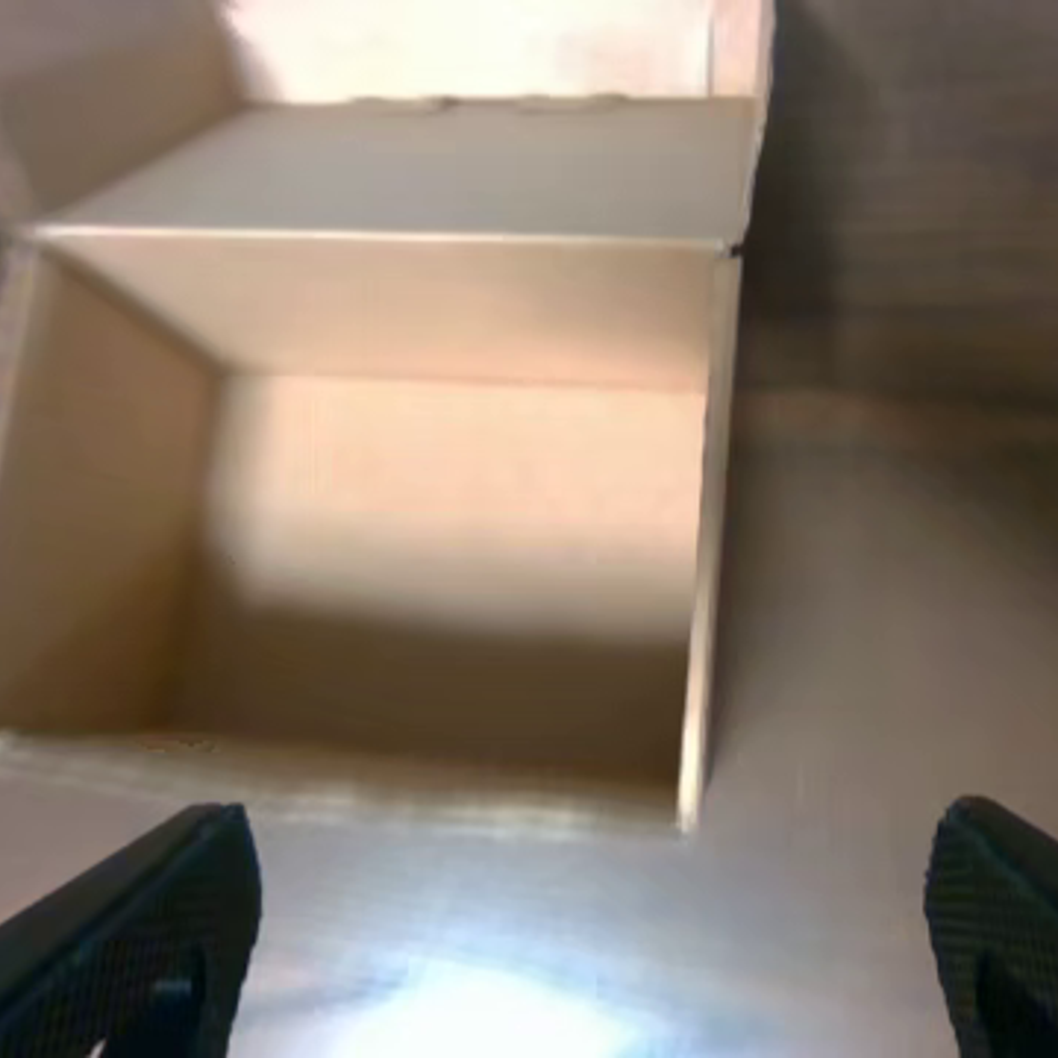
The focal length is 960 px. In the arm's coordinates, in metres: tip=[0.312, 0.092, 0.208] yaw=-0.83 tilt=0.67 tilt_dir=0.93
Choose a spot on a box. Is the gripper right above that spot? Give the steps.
Box: at (324, 598)
Where the gripper would land: (669, 805)
Offset right in the picture ≈ -0.127 m
Offset up in the picture ≈ 0.062 m
Picture right, in the arm's axes = (cos(yaw), sin(yaw)) = (cos(-0.83), sin(-0.83)) = (0.675, -0.738)
Picture up, in the arm's axes = (-sin(yaw), cos(yaw)) = (0.738, 0.675)
Move = offset right * picture right + offset up * picture up = -0.127 * (0.675, -0.738) + 0.062 * (0.738, 0.675) = (-0.040, 0.136) m
New position = tip + move = (0.312, 0.092) + (-0.040, 0.136) = (0.272, 0.228) m
Distance to move = sqrt((-0.040)^2 + 0.136^2) = 0.142 m
Lined up (within 0.02 m)? 0.142 >= 0.02, so no
